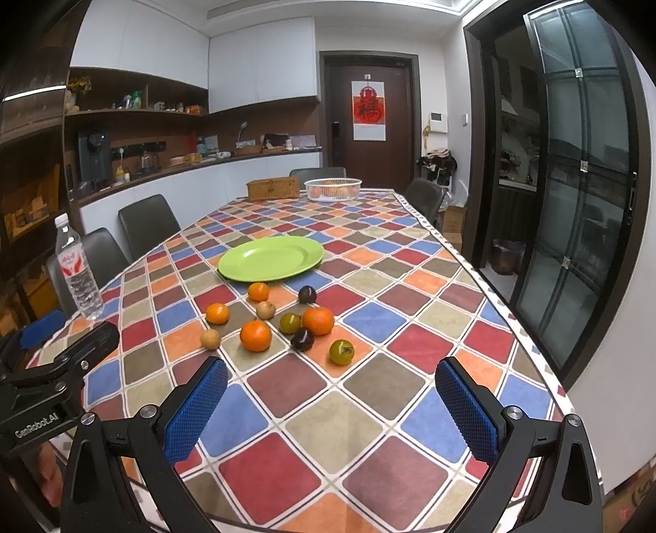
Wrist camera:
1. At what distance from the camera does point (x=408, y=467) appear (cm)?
About 16.4 centimetres
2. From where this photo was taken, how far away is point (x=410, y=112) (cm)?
About 208.5 centimetres
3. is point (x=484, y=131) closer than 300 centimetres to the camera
Yes
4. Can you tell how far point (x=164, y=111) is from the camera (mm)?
About 1297 millimetres
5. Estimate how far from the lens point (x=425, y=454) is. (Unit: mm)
About 173 millimetres
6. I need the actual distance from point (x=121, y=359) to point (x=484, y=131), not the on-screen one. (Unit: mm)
About 2317 millimetres
